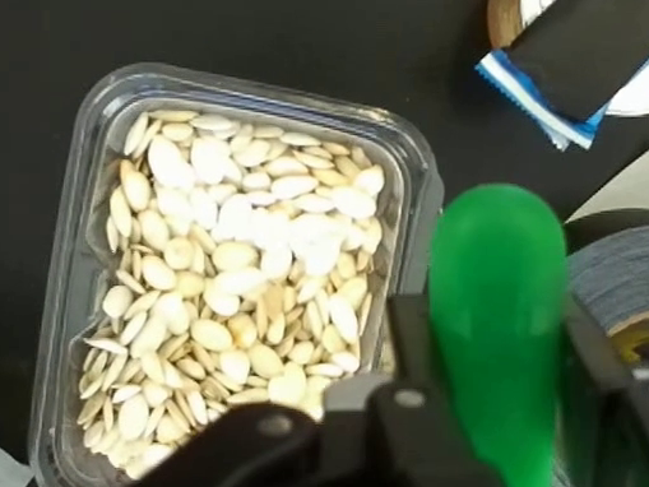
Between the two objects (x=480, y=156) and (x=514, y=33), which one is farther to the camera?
(x=480, y=156)

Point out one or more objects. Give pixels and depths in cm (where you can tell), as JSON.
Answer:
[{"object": "green spoon", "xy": [500, 263], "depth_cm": 14.7}, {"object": "clear container", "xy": [264, 96]}]

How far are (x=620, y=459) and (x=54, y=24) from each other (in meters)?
0.345

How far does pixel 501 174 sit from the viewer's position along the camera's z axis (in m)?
0.431

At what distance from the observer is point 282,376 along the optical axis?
40.2cm

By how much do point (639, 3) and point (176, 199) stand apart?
196 mm

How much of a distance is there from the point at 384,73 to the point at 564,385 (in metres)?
0.284

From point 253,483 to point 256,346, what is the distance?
29.6 cm

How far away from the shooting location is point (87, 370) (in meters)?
0.391

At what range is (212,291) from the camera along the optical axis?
1.315ft

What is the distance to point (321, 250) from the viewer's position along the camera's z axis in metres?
0.400

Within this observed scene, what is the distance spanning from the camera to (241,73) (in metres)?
0.415

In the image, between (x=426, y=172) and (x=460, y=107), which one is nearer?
(x=426, y=172)

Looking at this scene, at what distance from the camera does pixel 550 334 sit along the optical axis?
152 mm

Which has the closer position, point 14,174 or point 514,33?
point 514,33

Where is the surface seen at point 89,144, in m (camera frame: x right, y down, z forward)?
(-0.088, -0.037, 0.353)

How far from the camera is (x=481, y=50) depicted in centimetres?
42.0

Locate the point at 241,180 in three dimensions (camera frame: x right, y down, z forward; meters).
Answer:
(-0.035, -0.026, 0.390)
